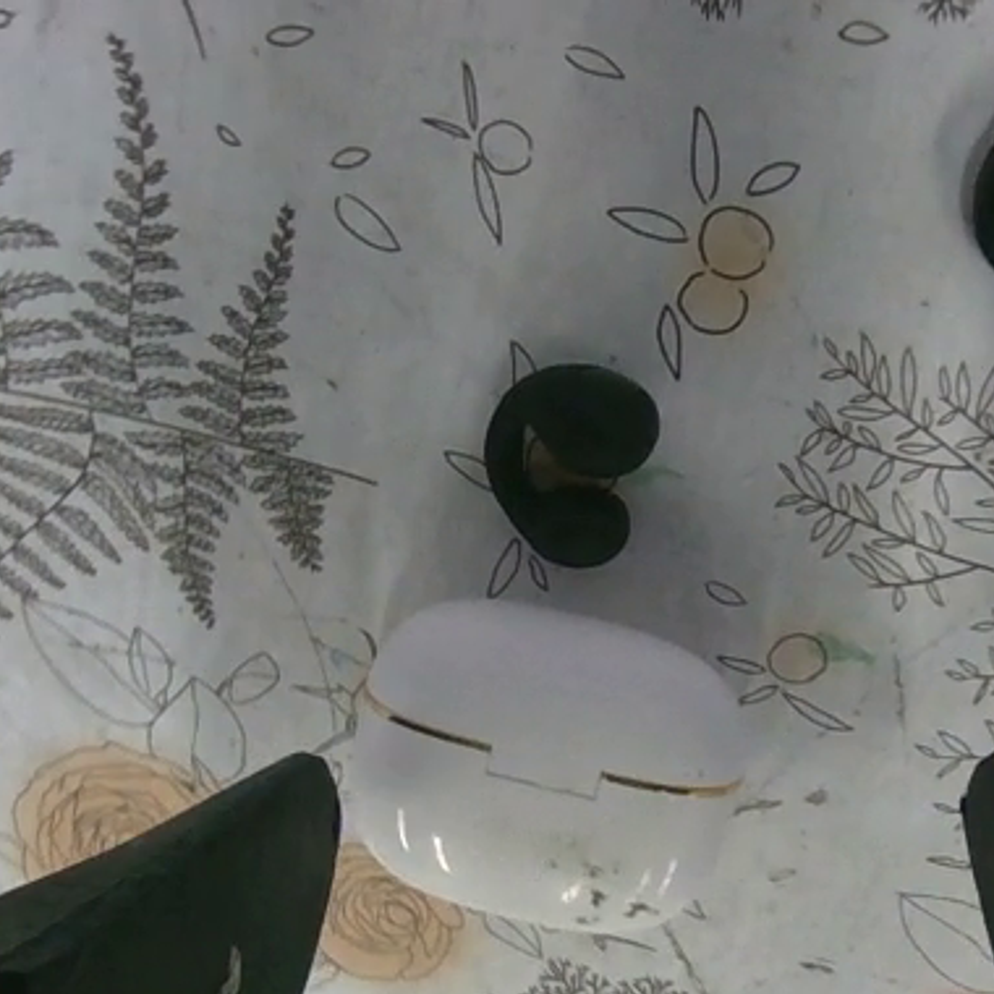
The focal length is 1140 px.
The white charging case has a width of 5.3 centimeters.
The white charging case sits 15.2 centimeters from the camera.
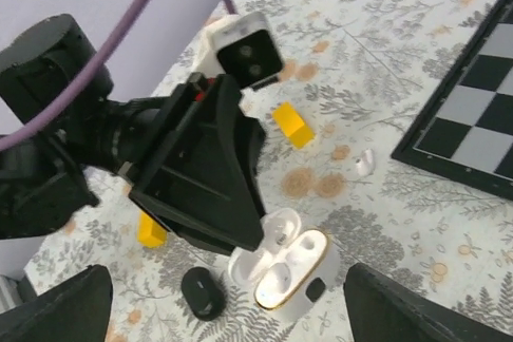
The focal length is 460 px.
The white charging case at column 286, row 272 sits 24.8 centimeters from the camera.
